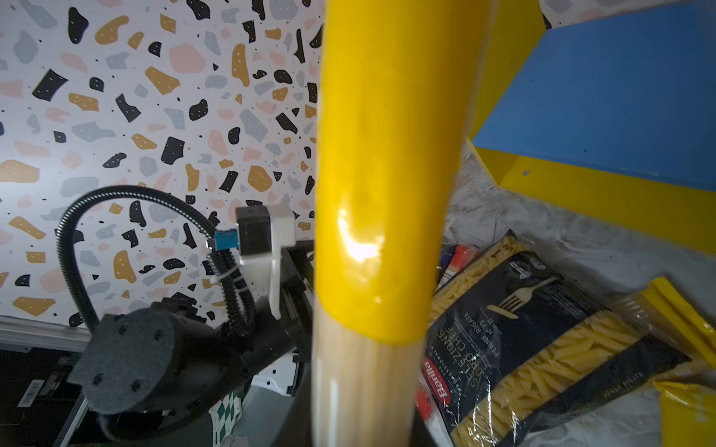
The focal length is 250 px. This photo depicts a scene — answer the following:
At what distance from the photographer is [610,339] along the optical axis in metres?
0.268

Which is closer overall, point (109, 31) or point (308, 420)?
point (308, 420)

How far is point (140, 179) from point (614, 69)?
812 mm

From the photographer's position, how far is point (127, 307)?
0.599 meters

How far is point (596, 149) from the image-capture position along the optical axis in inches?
11.10

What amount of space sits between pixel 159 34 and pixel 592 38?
0.718m

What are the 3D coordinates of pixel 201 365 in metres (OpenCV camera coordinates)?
(-0.112, 0.100, 0.185)

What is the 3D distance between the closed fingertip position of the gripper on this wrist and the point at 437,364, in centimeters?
33.8

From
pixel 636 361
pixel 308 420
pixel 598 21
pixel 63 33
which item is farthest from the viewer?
pixel 63 33

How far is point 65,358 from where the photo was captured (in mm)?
615

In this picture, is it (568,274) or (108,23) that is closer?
(568,274)

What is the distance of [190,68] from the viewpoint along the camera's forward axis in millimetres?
519

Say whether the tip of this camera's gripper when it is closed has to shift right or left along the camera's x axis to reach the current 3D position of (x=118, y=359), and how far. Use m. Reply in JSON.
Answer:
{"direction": "left", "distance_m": 0.148}

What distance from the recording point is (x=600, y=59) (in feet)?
1.051

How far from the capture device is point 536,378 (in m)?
0.289

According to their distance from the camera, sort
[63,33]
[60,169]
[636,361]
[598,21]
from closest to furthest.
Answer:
[636,361]
[598,21]
[63,33]
[60,169]

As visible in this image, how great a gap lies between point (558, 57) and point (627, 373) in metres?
0.381

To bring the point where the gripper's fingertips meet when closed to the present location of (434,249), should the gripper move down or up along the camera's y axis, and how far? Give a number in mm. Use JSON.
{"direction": "up", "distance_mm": 44}

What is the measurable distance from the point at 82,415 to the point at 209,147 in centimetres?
70.6

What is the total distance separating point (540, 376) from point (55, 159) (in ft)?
2.768

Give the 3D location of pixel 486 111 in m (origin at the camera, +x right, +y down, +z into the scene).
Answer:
(0.215, -0.165, 0.403)

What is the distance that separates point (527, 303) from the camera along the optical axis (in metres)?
0.323

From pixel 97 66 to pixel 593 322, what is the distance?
0.847 metres

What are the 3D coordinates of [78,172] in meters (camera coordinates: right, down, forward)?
(-0.536, -0.091, 0.491)

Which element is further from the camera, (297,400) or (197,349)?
(197,349)

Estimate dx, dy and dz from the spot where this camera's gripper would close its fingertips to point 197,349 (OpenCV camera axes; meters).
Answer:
(-0.112, 0.037, 0.089)

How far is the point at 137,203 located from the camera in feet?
1.797
